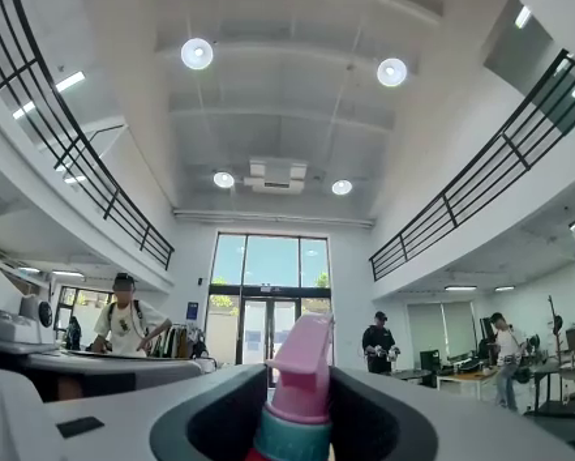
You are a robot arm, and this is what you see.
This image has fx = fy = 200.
Between pixel (421, 107) and pixel (446, 165), the greater distance from the camera belongs to pixel (421, 107).
The 3D distance between pixel (432, 317) and pixel (222, 268) comes to 5.98 m.
The picture puts pixel (316, 110) at a depth of 3.84 m.
From the lens, pixel (357, 250) is about 5.11 m away.
Pixel (432, 317) has a depth from the camera of 4.36 m.
In camera coordinates, pixel (222, 268) has a depth of 4.87 m.
From the lens, pixel (282, 290) is about 4.67 m away.
